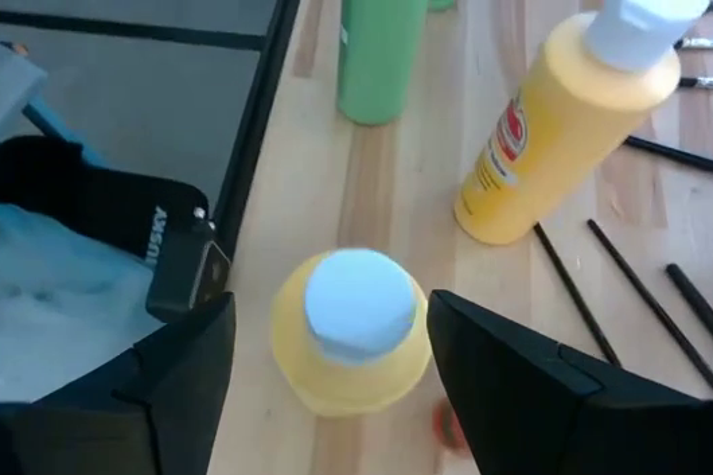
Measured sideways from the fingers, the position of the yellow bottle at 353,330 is 0.002 meters right.
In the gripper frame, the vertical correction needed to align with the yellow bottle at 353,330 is 0.001 meters down.
